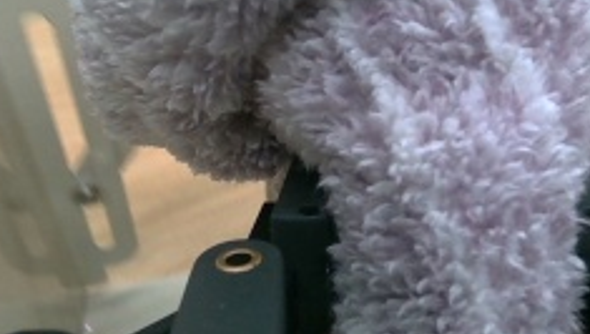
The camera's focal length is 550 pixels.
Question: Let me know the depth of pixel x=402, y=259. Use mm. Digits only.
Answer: 69

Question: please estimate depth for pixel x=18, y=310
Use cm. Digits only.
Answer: 21.9

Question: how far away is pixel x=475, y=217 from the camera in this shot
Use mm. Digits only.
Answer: 66

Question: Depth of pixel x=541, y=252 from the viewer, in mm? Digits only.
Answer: 66

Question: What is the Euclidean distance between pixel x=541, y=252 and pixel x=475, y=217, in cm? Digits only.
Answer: 1.0

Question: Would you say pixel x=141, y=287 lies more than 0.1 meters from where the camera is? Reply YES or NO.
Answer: YES.

